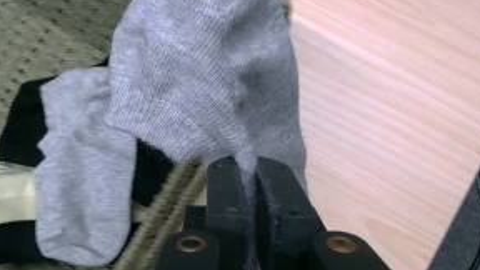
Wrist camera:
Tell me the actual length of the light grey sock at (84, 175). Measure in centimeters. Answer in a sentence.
The length of the light grey sock at (84, 175) is about 14.0 cm.

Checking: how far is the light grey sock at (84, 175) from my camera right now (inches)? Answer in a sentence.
The light grey sock at (84, 175) appears at a camera distance of 10.1 in.

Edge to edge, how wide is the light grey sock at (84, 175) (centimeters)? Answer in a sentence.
A gripper closing on the light grey sock at (84, 175) needs an opening of about 6.3 cm.

